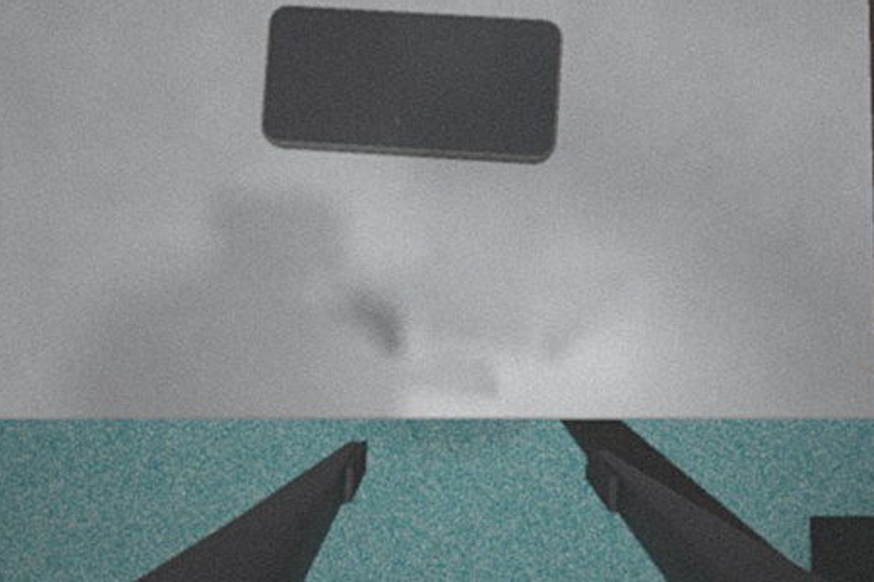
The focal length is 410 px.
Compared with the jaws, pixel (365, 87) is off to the left.
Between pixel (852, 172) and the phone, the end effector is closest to the phone.
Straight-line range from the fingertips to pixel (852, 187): 9 inches.
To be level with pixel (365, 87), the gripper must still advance 3 inches.
